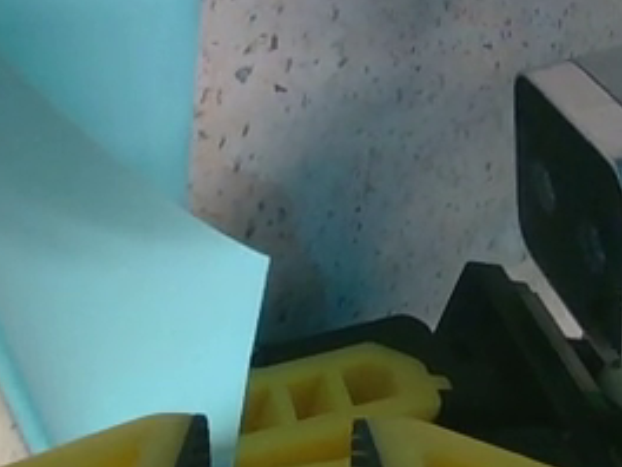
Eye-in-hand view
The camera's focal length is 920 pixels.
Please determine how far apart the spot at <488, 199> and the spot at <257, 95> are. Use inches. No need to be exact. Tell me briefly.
The 3D distance between the spot at <488, 199> and the spot at <257, 95> comes to 5 in.
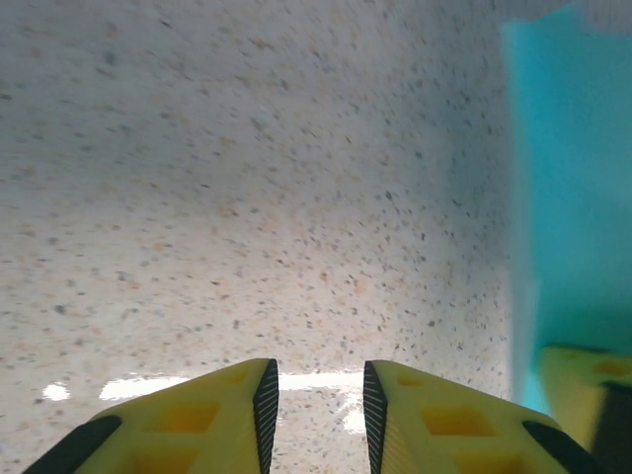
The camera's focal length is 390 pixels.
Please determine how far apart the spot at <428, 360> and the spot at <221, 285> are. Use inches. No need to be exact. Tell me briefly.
The 3D distance between the spot at <428, 360> and the spot at <221, 285> comes to 5 in.
